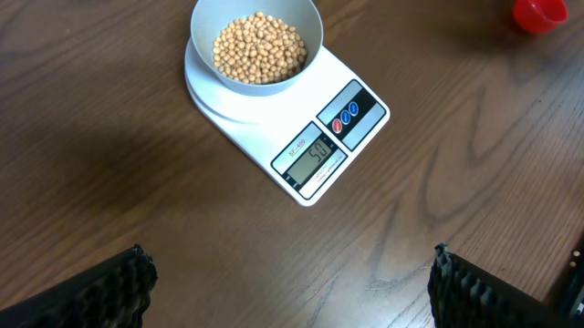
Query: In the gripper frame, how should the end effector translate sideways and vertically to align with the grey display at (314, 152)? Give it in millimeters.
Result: right: 22 millimeters / down: 56 millimeters
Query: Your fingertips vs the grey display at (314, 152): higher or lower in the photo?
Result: lower
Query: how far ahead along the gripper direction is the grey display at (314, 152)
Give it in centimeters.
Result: 21.9 centimeters
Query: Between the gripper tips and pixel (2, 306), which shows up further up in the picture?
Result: the gripper tips
